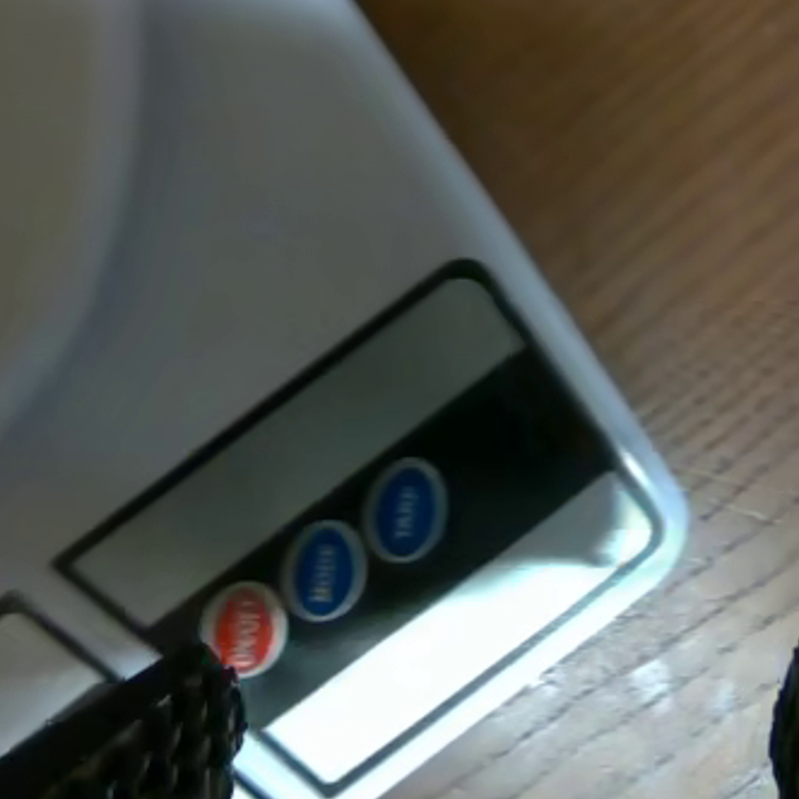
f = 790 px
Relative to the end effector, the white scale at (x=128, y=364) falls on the left.
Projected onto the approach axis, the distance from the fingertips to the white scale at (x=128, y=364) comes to 0.018 m.
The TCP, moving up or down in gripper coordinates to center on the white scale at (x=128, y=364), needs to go 0.037 m up.
